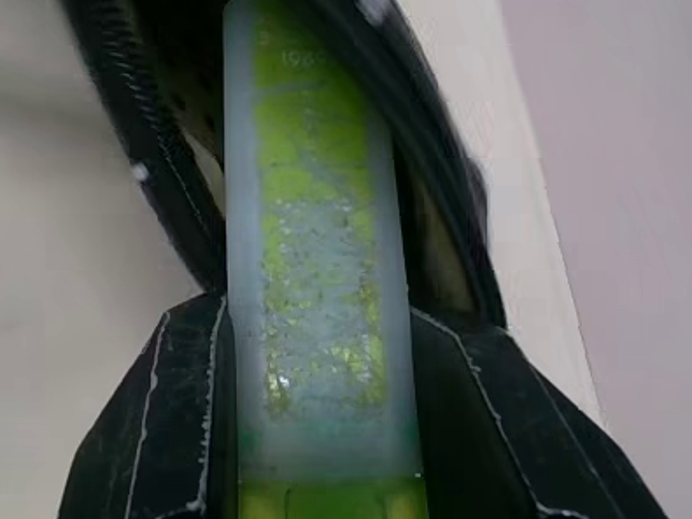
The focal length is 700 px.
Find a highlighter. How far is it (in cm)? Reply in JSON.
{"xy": [316, 225], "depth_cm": 9.1}
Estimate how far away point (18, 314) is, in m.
0.14
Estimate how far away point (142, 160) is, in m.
0.10
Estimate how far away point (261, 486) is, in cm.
8.3
